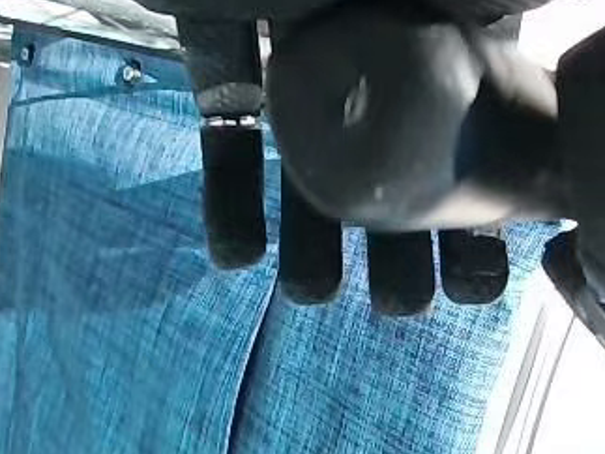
At what distance from the camera does the spot at (531, 218) appear (millimeters)?

84 mm

At what distance from the camera does the spot at (461, 70) appear (millimeters)?

64 mm

At what distance from the camera does the spot at (596, 263) appear (millimeters)?

69 mm

At what distance from the camera does the spot at (471, 126) appear (millimeters)?

66 mm

